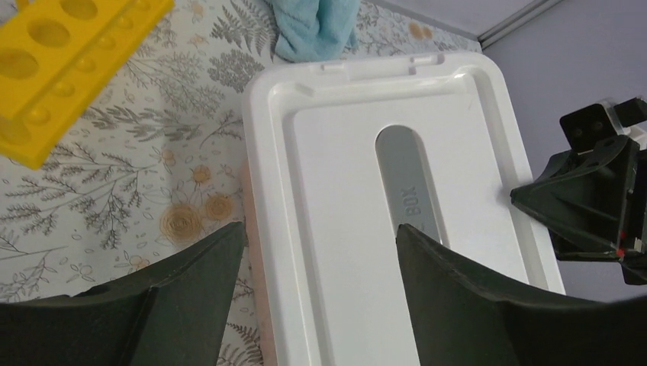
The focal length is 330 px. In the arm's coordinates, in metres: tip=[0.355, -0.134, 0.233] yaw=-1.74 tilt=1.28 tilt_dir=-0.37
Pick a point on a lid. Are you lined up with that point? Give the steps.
Lid: pixel (384, 146)
Spot straight below the gripper: (199, 268)
Offset right in the picture: about 0.080 m
Offset up in the picture: about 0.079 m
Picture right, in the arm's axes = (cos(yaw), sin(yaw)) = (cos(-1.74), sin(-1.74)) = (-0.168, -0.986)
Picture up, in the arm's axes = (-sin(yaw), cos(yaw)) = (0.986, -0.168)
Move = offset right * picture right + offset up * picture up = 0.080 * (-0.168, -0.986) + 0.079 * (0.986, -0.168) = (0.064, -0.092) m
Target = tip + move = (0.355, -0.134) + (0.064, -0.092) = (0.419, -0.226) m
Distance to move = sqrt(0.064^2 + (-0.092)^2) = 0.112 m
Lined up (within 0.02 m)? 0.112 >= 0.02, so no
